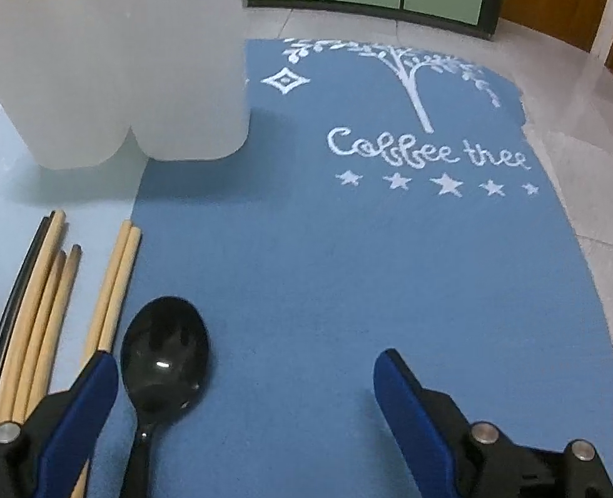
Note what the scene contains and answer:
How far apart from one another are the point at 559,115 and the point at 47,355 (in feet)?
5.42

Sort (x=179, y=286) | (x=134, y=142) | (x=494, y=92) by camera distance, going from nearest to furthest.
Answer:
(x=179, y=286) < (x=134, y=142) < (x=494, y=92)

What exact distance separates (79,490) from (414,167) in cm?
22.2

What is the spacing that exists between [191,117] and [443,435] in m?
0.17

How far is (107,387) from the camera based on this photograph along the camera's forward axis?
0.09 meters

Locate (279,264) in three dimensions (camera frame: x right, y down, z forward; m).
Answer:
(-0.012, 0.007, 0.168)

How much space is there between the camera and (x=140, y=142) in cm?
19.8

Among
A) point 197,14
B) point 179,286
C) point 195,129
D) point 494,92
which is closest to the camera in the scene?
point 197,14

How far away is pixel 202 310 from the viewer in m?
0.15

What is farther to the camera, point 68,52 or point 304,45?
point 304,45

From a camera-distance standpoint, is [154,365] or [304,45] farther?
[304,45]

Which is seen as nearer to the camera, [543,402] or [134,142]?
[543,402]

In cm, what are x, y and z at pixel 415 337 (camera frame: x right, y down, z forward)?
(4.5, 3.6, 15.1)

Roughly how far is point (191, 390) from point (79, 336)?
0.198 ft

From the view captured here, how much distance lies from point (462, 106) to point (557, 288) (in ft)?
0.48

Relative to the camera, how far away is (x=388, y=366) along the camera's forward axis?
0.350 feet

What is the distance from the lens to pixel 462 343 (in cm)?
15.0

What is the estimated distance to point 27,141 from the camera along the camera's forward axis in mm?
180

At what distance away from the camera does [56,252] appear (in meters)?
0.16

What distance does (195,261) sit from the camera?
0.17m

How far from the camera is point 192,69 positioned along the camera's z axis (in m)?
0.15

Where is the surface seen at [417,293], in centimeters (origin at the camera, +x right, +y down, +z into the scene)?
(4.9, 1.9, 16.3)

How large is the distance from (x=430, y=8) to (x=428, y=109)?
167.1 centimetres
